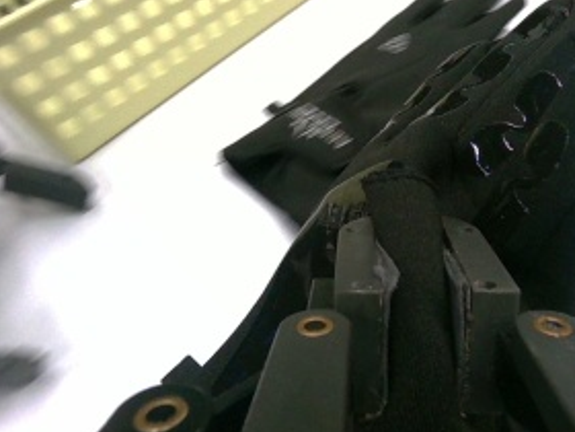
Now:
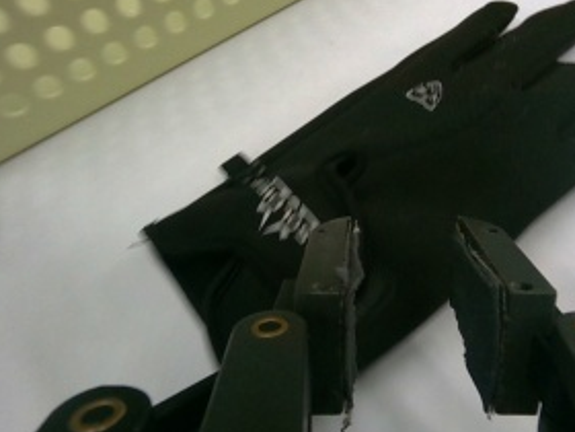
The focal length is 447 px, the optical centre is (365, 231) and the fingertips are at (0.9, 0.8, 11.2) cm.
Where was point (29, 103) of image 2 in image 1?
[127, 94]
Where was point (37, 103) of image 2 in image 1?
[132, 94]
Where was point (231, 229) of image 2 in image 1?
[280, 137]
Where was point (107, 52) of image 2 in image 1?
[174, 53]
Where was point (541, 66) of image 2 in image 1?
[471, 16]
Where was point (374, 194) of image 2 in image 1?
[369, 106]
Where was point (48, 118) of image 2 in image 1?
[139, 104]
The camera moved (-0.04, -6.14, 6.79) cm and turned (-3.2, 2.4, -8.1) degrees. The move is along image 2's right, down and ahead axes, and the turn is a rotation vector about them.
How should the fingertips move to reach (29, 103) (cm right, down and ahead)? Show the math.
Match in image 1: (127, 94)
Lens distortion: small
With the camera's turn undone = (127, 94) rotated by (3.2, -2.4, 8.1) degrees = (122, 27)
Shift in x = 122 − 29 = 93 px
Pixels from centre = 122 − 365 = -243 px
Depth = (focal length × move right − pixels from centre × move ahead) ÷ shift = (447 × (-0.04) − (-243) × 6.79) ÷ 93 = (-17.88 − (-1649.97)) ÷ 93 = 1632.09 ÷ 93 = 17.5 cm
Right of the camera ≈ -13.3 cm
Down from the camera ≈ -5.1 cm
Offset = (right, down, depth) − fingertips = (-13.3, -5.1, 17.5) − (0.9, 0.8, 11.2) = (-14.2, -5.9, 6.3) cm
Between the fingers? no
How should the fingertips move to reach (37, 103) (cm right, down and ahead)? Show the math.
Match in image 1: (132, 94)
Lens distortion: small
With the camera's turn undone = (132, 94) rotated by (3.2, -2.4, 8.1) degrees = (127, 28)
Shift in x = 127 − 37 = 90 px
Pixels from centre = 127 − 365 = -238 px
Depth = (focal length × move right − pixels from centre × move ahead) ÷ shift = (447 × (-0.04) − (-238) × 6.79) ÷ 90 = (-17.88 − (-1616.02)) ÷ 90 = 1598.14 ÷ 90 = 17.8 cm
Right of the camera = (x − centre x) × depth ÷ focal length = (37 − 365) × 17.8 ÷ 447 = -13.1 cm
Down from the camera = (y − centre y) × depth ÷ focal length = (103 − 231) × 17.8 ÷ 447 = -5.1 cm
Offset = (right, down, depth) − fingertips = (-13.1, -5.1, 17.8) − (0.9, 0.8, 11.2) = (-14.0, -5.9, 6.6) cm
Between the fingers? no
